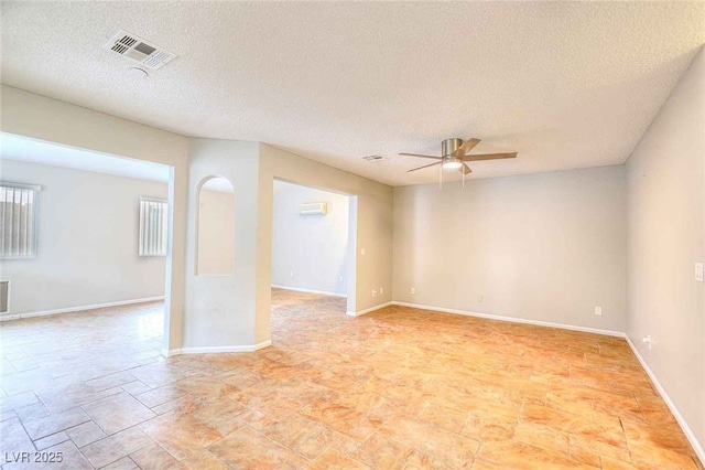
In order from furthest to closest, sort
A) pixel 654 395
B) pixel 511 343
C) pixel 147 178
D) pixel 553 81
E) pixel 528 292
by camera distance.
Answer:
pixel 147 178 → pixel 528 292 → pixel 511 343 → pixel 654 395 → pixel 553 81

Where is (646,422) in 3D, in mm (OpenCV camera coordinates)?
(2278, 1449, 2328)

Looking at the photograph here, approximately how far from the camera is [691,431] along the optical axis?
208cm

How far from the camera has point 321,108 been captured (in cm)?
281

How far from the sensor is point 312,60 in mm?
2037

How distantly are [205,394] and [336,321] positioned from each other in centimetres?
274

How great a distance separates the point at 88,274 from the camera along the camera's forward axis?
5816 mm

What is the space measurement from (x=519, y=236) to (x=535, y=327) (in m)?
1.55

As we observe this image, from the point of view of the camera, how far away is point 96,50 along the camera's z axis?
1977mm

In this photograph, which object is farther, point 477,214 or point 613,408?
point 477,214

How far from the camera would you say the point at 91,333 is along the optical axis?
4398 mm

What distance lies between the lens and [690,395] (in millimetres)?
2098

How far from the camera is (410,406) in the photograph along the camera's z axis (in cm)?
256

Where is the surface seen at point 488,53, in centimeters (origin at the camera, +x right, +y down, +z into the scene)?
(87, -116, 192)

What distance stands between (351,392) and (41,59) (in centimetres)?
351

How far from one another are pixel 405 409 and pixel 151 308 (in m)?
5.75

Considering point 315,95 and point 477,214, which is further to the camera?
point 477,214

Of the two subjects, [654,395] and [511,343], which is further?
[511,343]

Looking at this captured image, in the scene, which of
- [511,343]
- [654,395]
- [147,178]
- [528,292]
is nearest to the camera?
[654,395]

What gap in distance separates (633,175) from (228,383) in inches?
213

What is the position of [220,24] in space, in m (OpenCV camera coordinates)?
(-0.75, -1.19, 1.71)

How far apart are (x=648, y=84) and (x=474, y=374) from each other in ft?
9.65

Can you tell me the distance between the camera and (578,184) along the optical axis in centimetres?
487
